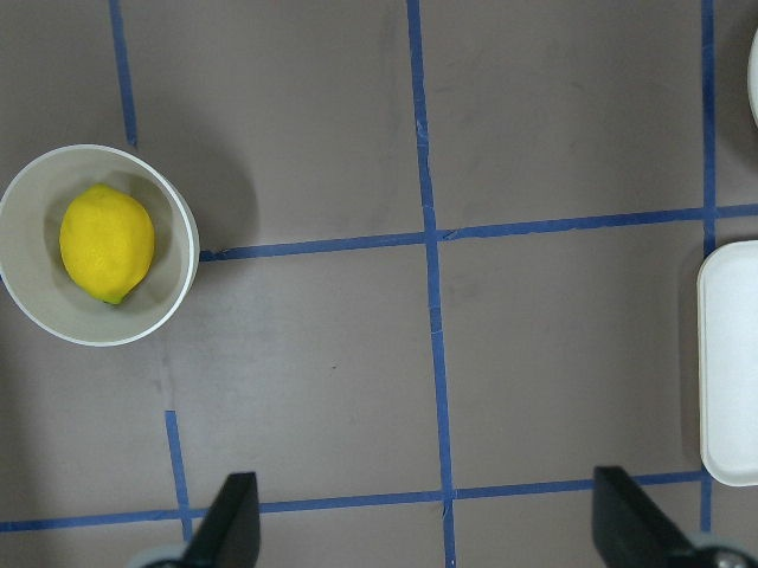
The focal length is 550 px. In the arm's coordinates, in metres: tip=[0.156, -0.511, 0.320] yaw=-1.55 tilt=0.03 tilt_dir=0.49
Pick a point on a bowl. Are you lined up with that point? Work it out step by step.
Bowl: at (38, 195)
Spot straight below the gripper: (402, 319)
Error right in the picture ≈ -0.282 m
Error up in the picture ≈ 0.111 m
Picture right, in the arm's axes = (cos(yaw), sin(yaw)) = (cos(-1.55), sin(-1.55)) = (0.021, -1.000)
Picture up, in the arm's axes = (-sin(yaw), cos(yaw)) = (1.000, 0.021)
Move = error right × picture right + error up × picture up = -0.282 × (0.021, -1.000) + 0.111 × (1.000, 0.021) = (0.105, 0.284) m
Goal = tip + move = (0.156, -0.511) + (0.105, 0.284) = (0.261, -0.227) m
Distance to move = √(0.105² + 0.284²) = 0.303 m
Lined up (within 0.02 m)? 0.303 ≥ 0.02, so no
